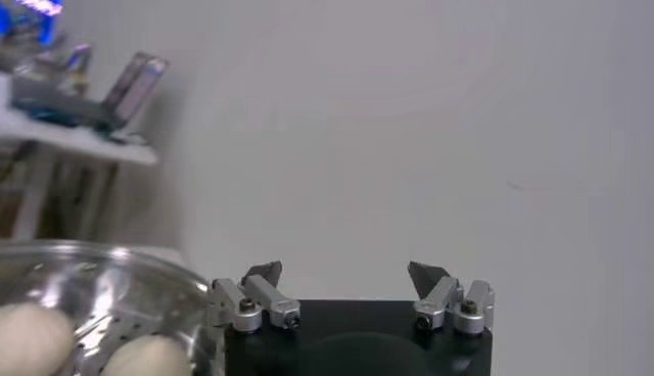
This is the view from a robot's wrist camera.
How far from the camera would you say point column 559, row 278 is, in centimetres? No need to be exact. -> 34 centimetres.
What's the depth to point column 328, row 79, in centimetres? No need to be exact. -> 64 centimetres.
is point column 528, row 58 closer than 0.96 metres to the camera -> Yes.
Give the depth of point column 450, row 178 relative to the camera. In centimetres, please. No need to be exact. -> 44 centimetres.
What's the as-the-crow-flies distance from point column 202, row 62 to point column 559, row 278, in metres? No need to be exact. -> 1.06 metres.
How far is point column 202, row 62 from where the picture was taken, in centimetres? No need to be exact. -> 104 centimetres.
